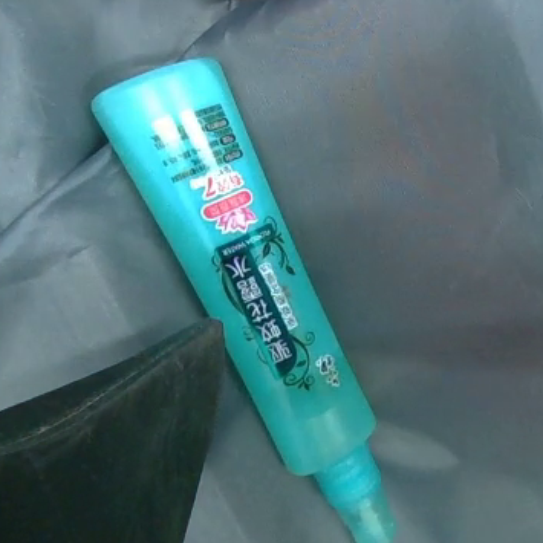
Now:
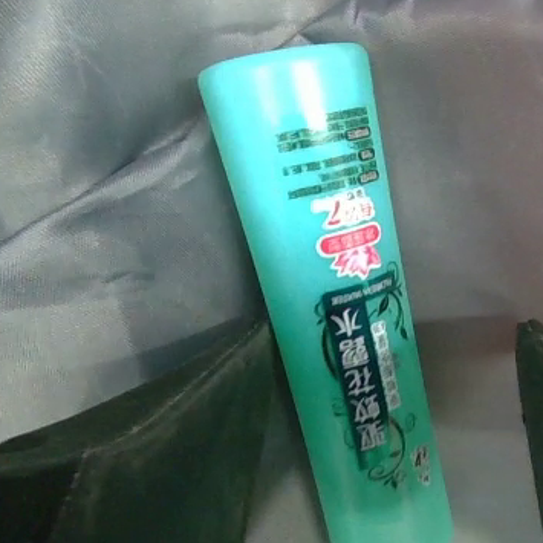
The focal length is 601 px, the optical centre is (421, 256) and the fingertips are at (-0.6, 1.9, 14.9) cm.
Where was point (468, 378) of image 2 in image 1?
[360, 298]
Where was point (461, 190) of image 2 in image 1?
[320, 149]
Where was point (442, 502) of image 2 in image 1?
[358, 399]
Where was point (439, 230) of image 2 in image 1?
[310, 183]
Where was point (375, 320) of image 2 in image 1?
[261, 262]
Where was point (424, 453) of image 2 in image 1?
[329, 361]
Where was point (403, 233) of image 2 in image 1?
[278, 192]
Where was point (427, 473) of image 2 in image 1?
[335, 377]
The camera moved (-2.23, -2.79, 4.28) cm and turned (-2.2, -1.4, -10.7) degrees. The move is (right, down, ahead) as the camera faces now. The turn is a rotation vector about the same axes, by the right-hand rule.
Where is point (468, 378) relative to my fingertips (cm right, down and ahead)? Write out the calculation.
Same point in image 1: (360, 298)
Lens distortion: small
Corrected for the turn = (360, 298) rotated by (2.2, 1.4, 10.7) degrees = (370, 264)
Disparity in y = 264 - 378 = -114 px
Pixels from centre = 264 - 256 = 8 px
Depth = (focal length × move down - pixels from centre × move ahead) / disparity = (601 × (-2.79) - 8 × 4.28) / (-114) = (-1676.79 - 34.24) / (-114) = -1711.03 / (-114) = 15.0 cm
Right of the camera = (x - centre x) × depth / focal length = (468 - 421) × 15.0 / 601 = 1.2 cm
Down from the camera = (y - centre y) × depth / focal length = (378 - 256) × 15.0 / 601 = 3.0 cm
From the fingertips = (right, down, depth) - fingertips = (1.2, 3.0, 15.0) - (-0.6, 1.9, 14.9) = (1.8, 1.1, 0.1) cm
If I closed now, would that point be between the fingertips? yes
